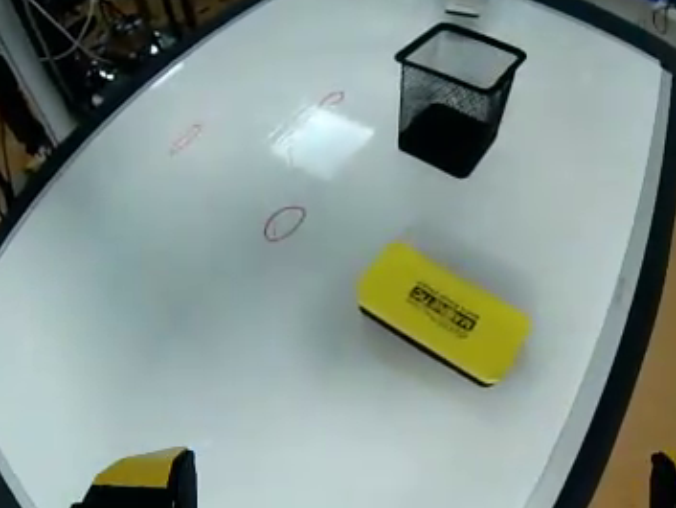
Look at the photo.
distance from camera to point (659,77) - 395 millimetres
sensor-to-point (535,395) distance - 234 millimetres
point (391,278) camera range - 259 millimetres
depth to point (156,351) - 283 millimetres
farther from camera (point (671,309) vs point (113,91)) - point (671,309)
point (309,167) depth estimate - 349 millimetres
